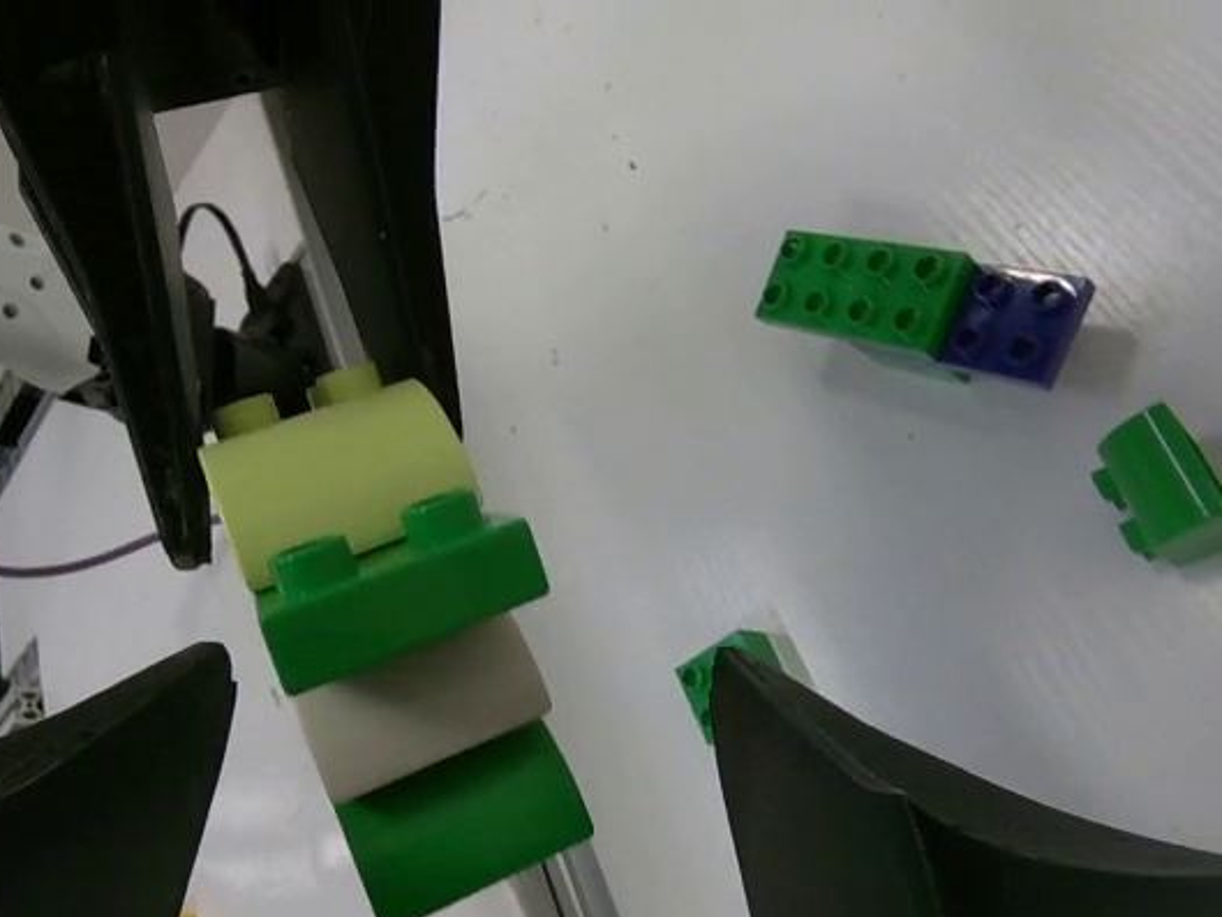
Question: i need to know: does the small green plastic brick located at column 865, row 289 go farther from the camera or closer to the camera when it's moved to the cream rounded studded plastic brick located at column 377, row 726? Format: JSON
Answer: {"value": "closer"}

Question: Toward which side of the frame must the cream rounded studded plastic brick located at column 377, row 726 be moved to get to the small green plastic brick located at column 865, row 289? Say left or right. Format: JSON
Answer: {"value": "right"}

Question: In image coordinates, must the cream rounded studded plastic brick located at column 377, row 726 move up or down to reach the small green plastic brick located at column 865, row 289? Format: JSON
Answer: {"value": "up"}

